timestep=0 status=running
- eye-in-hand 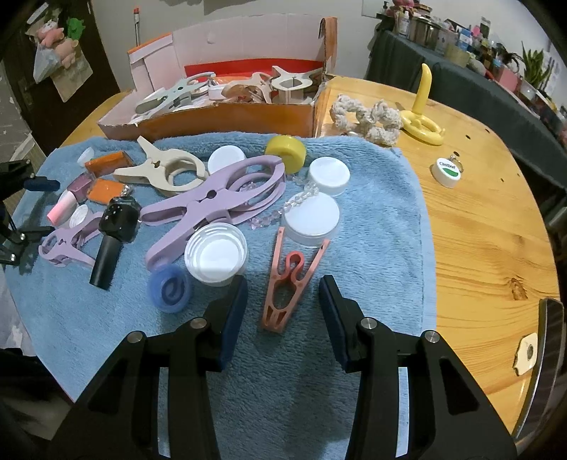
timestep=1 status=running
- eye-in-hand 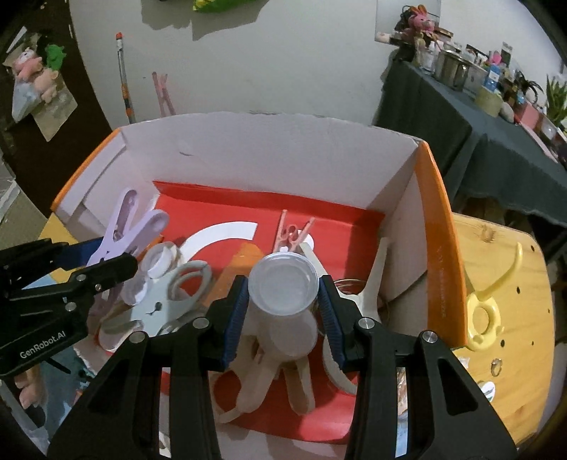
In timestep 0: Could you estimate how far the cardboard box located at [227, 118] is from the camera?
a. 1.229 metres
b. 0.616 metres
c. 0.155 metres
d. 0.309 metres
c.
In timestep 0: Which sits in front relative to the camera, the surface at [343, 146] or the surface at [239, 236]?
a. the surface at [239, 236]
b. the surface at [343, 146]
a.
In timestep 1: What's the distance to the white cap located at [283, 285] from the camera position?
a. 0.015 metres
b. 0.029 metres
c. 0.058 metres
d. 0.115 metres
d.
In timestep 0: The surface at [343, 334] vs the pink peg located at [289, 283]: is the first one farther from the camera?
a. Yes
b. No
b.
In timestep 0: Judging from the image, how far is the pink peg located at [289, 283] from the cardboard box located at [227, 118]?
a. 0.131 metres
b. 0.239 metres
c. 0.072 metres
a.
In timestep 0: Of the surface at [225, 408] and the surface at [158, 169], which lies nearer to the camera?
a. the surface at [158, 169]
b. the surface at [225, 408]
b.
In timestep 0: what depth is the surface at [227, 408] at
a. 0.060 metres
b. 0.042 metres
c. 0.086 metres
c.
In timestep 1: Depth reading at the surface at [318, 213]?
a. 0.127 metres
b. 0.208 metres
b.
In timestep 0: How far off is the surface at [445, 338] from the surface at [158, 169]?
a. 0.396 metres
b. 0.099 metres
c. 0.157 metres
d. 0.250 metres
d.
